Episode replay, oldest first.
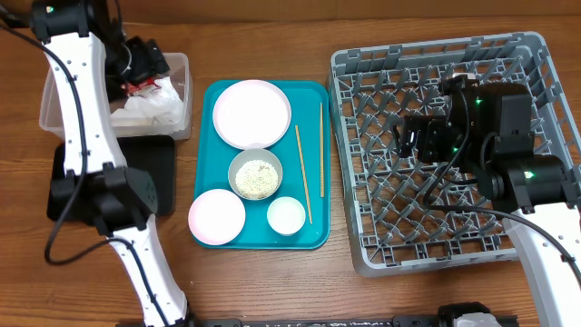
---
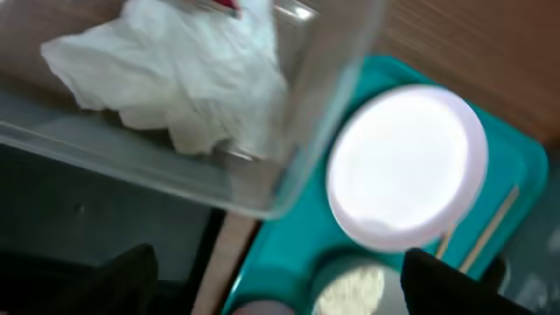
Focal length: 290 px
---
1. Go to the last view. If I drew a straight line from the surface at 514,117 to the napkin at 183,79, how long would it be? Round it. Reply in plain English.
They're about 37 centimetres apart.
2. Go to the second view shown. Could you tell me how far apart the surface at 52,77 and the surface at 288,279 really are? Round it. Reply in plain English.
Best guess: 32 centimetres.
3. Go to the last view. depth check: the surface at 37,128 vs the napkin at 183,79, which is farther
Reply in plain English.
It would be the napkin at 183,79.
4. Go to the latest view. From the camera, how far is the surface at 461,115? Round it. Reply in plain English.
Its depth is about 29 centimetres.
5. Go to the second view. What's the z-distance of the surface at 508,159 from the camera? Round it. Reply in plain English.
About 34 centimetres.
